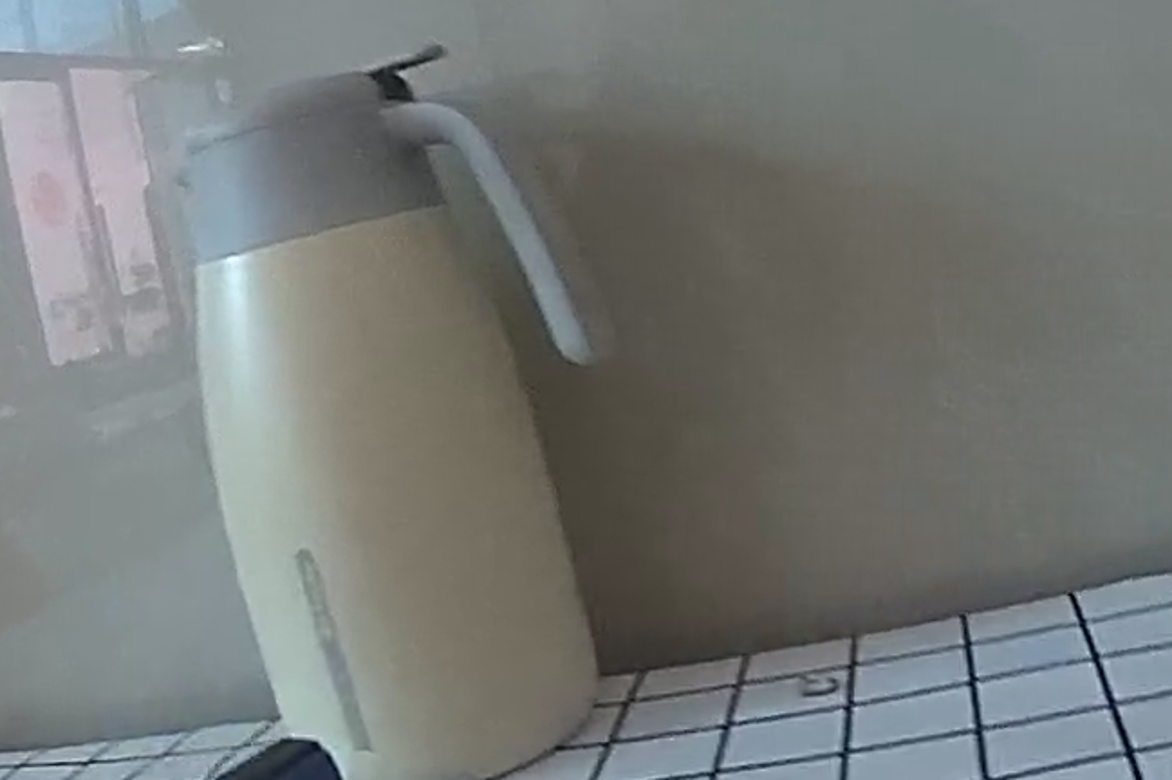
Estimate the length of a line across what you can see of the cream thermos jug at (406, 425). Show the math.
True span ≈ 26.8 cm
Opposite edges: (319, 79), (493, 772)
Span in pixels = √((493 − 319)² + (772 − 79)²) = 715 px
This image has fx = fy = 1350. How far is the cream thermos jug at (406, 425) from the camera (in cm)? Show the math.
Distance from the camera = focal length × true span / span in pixels = 1350 × 26.8 / 715 = 50.6 cm
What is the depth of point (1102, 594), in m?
0.55
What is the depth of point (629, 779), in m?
0.48
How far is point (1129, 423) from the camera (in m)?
0.56
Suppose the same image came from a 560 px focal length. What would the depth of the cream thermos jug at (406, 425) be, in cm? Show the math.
Distance from the camera = focal length × true span / span in pixels = 560 × 26.8 / 715 = 21.0 cm
